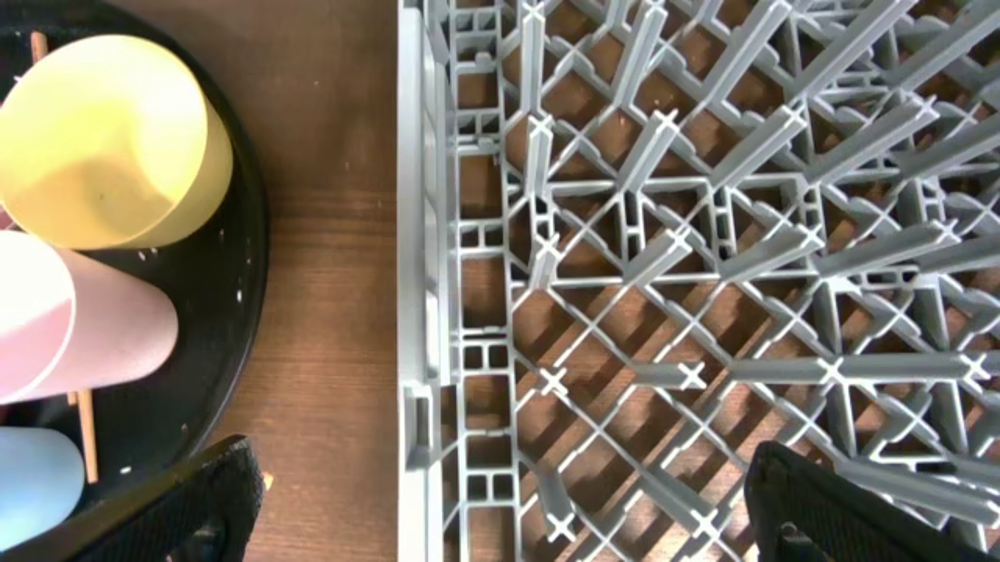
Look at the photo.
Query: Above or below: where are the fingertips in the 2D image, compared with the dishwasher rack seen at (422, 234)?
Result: The fingertips appear below the dishwasher rack seen at (422, 234) in the 2D image.
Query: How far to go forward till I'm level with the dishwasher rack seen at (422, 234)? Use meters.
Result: About 0.123m, forward only.
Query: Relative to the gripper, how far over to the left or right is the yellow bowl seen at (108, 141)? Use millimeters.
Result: About 247mm left, I think.
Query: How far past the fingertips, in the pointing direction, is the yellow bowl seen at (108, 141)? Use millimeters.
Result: 252mm from the fingertips.
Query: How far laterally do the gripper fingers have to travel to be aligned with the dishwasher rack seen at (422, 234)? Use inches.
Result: 1.2in left, roughly.
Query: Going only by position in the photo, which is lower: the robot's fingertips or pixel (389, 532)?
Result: In the photo, pixel (389, 532) appears lower than the robot's fingertips.
